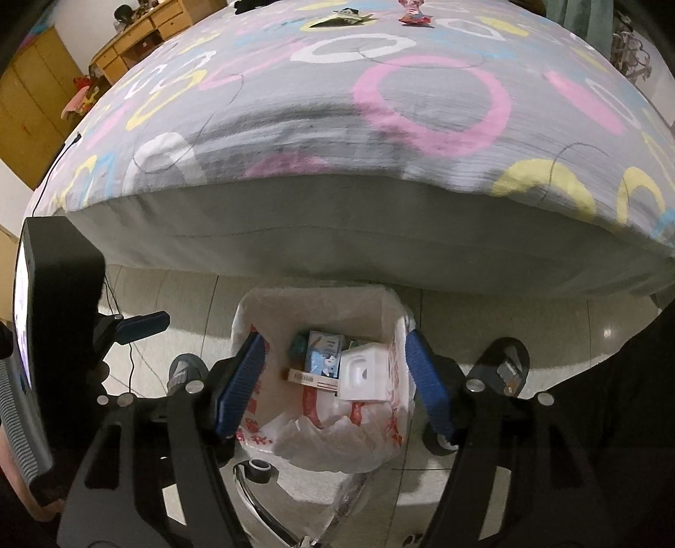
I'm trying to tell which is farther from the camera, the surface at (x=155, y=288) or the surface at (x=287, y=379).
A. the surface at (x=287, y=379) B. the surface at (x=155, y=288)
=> B
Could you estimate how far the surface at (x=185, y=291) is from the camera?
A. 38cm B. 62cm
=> B
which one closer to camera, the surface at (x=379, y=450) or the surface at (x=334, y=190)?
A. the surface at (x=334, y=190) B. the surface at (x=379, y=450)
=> A
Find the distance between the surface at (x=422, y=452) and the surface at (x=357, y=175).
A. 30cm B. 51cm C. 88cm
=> B
